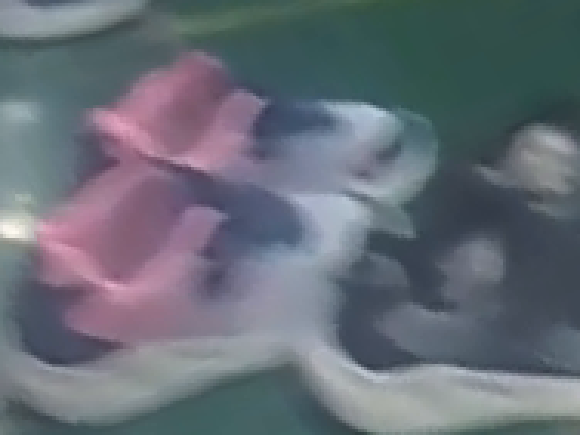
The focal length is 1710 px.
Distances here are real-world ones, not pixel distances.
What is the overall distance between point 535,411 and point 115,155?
25.7cm

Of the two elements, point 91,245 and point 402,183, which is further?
point 402,183

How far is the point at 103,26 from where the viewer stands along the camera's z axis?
118.7cm

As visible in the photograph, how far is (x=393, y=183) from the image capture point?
1003 millimetres

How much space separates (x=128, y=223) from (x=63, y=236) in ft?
0.107

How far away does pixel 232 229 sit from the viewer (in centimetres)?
84.1

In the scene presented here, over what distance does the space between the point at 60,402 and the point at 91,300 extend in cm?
6.2

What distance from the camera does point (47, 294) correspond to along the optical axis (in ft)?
2.642

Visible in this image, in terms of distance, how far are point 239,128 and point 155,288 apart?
130mm

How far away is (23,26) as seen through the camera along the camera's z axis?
120.2 cm

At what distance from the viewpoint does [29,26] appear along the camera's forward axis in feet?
3.939

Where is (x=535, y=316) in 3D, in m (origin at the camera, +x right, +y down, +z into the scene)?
(0.117, 0.047, 0.817)

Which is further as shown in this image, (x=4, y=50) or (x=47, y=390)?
(x=4, y=50)

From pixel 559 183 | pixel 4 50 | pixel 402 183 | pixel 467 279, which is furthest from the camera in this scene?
pixel 4 50

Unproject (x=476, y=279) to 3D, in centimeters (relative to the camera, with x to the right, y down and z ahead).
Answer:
(8.9, 2.9, 81.5)

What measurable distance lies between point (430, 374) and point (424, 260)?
57mm

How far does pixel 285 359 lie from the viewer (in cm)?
87.2

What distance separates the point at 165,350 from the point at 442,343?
0.442 feet

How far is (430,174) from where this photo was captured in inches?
40.21

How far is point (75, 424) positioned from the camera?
33.27 inches

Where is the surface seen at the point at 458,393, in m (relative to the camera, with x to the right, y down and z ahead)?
(0.082, 0.086, 0.832)

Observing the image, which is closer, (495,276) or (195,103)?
(495,276)

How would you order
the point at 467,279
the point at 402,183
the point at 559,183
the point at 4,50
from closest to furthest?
1. the point at 467,279
2. the point at 559,183
3. the point at 402,183
4. the point at 4,50
